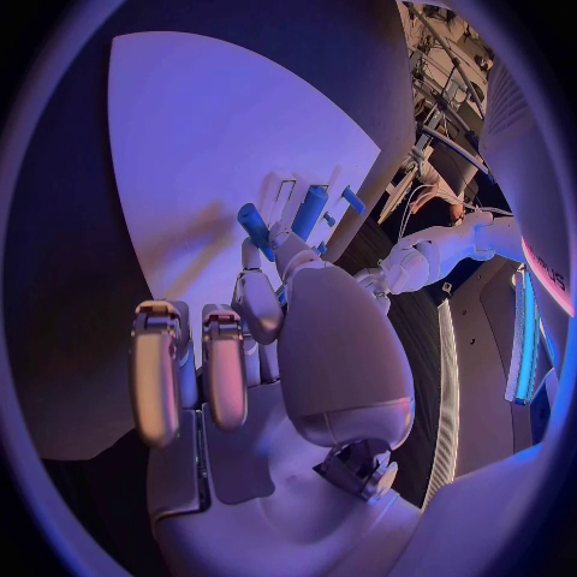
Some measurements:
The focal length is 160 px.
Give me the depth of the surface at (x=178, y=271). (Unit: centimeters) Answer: 11.7
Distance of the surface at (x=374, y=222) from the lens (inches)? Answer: 73.4
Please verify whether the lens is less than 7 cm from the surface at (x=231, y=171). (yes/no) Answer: no
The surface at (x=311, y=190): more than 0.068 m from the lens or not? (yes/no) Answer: yes
